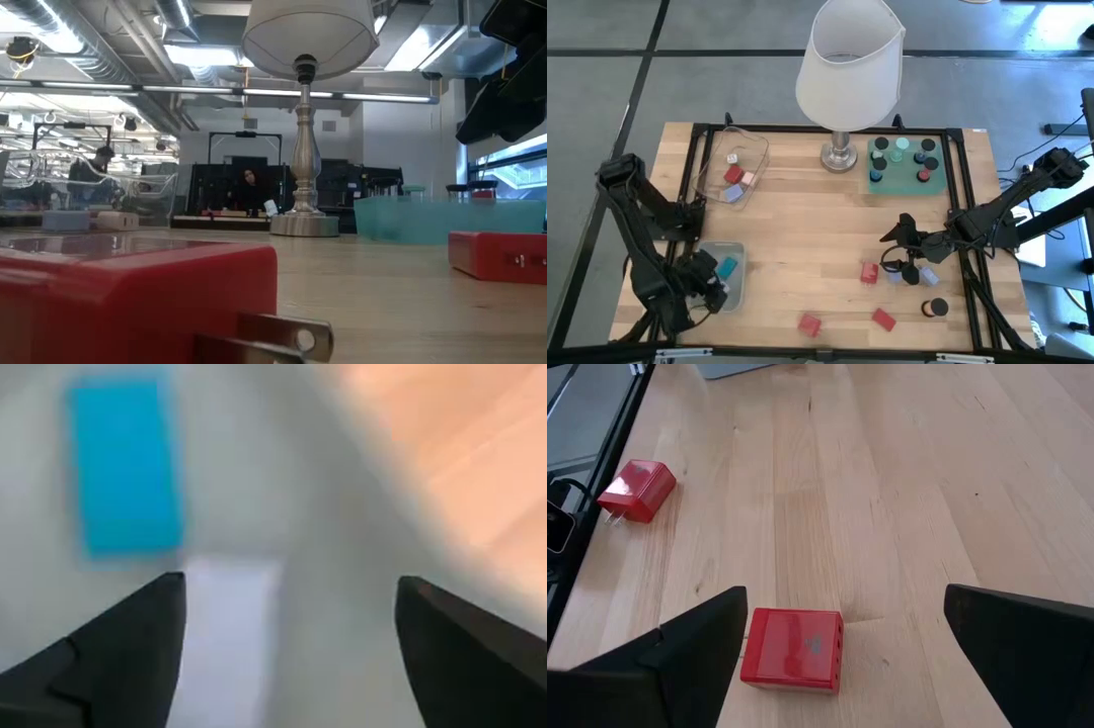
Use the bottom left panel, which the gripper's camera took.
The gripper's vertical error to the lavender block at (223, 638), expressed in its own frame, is 2.5 in down.
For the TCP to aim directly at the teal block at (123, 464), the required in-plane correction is 2.0 in to the left and 0.3 in up.
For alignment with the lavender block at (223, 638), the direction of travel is left.
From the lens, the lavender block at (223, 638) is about 8.0 in away.
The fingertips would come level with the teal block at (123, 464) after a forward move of 3.0 in.
